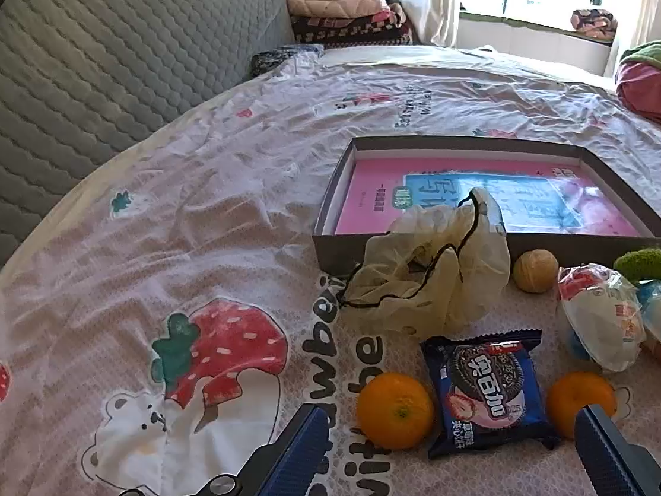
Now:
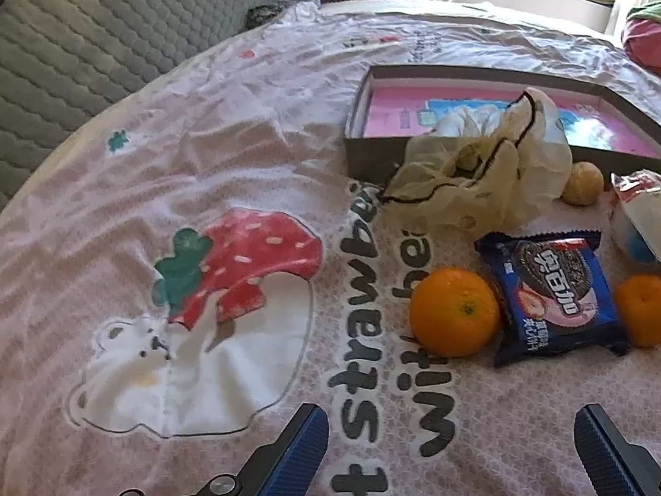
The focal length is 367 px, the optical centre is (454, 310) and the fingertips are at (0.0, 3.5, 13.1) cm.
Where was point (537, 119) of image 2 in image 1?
[480, 223]
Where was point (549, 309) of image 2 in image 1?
[477, 412]
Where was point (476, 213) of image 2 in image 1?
[417, 322]
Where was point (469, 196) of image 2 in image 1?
[411, 306]
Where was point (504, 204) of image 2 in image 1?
[444, 311]
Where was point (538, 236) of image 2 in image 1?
[477, 339]
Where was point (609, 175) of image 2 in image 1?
[559, 266]
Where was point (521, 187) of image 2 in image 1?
[465, 290]
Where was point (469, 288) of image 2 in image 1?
[404, 395]
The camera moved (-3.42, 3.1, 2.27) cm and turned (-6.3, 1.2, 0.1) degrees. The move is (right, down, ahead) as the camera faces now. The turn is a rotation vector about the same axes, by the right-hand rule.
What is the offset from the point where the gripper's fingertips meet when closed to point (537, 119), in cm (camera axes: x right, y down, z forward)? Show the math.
In image 1: (480, 223)
Lens distortion: too large to triangulate
Depth ≈ 17.4 cm
Right of the camera ≈ 4.4 cm
Down from the camera ≈ -10.2 cm
Offset = (right, down, depth) − fingertips = (4.4, -10.2, 17.4) − (0.0, 3.5, 13.1) = (4.4, -13.7, 4.3) cm
Is that point where the fingertips would close? no
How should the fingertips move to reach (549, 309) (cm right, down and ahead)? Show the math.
In image 1: (477, 412)
Lens distortion: small
Corrected for the turn = (477, 412) rotated by (6.3, -1.2, -0.1) degrees = (469, 370)
Parallax in x = 469 − 549 = -80 px
Pixels from centre = 469 − 454 = 15 px
Depth = (focal length × move right − pixels from centre × move ahead) / parallax = (367 × (-3.42) − 15 × 2.27) / (-80) = (-1255.14 − 34.05) / (-80) = -1289.19 / (-80) = 16.1 cm
Right of the camera = (x − centre x) × depth / focal length = (549 − 454) × 16.1 / 367 = 4.2 cm
Down from the camera = (y − centre y) × depth / focal length = (309 − 310) × 16.1 / 367 = 0.0 cm
Offset = (right, down, depth) − fingertips = (4.2, 0.0, 16.1) − (0.0, 3.5, 13.1) = (4.2, -3.5, 3.0) cm
Is that point where the fingertips would close? no
